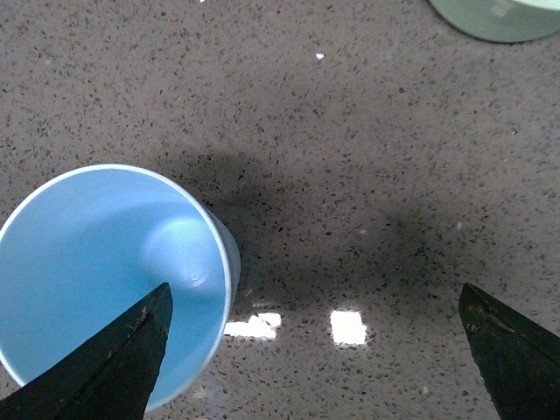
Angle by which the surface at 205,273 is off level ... 3 deg
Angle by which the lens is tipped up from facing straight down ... 5 deg
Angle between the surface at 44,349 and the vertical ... 14 deg
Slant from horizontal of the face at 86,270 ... 84 deg
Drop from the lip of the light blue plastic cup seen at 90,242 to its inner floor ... 3 inches
